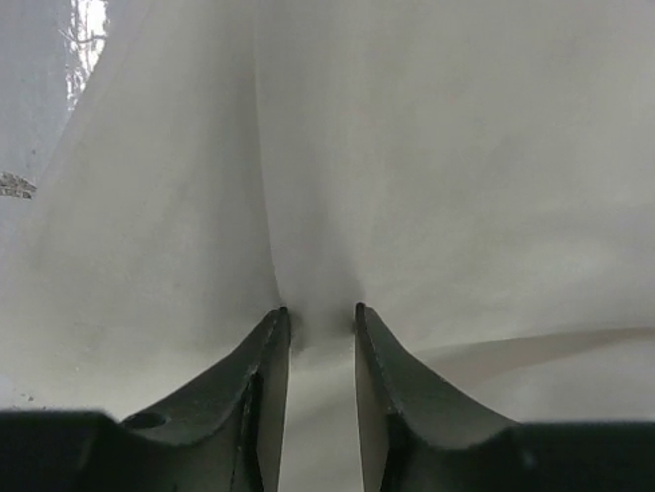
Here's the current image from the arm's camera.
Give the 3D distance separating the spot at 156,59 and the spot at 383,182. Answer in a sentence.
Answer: Measured in 3D, the distance from the spot at 156,59 to the spot at 383,182 is 6.3 cm.
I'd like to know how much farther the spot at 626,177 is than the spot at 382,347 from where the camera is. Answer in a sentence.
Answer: The spot at 626,177 is more remote from the camera than the spot at 382,347 by 4.7 cm.
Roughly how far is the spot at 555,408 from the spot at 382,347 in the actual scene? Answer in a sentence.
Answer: As the crow flies, the spot at 555,408 to the spot at 382,347 is 8.9 cm.
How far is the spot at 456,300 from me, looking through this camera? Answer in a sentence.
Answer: The distance from the camera to the spot at 456,300 is 15.7 cm.
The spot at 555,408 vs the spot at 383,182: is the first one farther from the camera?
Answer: Yes.
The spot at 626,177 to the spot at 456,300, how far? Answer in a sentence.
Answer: Taking depth into account, the spot at 626,177 and the spot at 456,300 are 6.3 cm apart.
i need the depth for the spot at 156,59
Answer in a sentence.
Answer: In this image, the depth of the spot at 156,59 is roughly 12.0 cm.
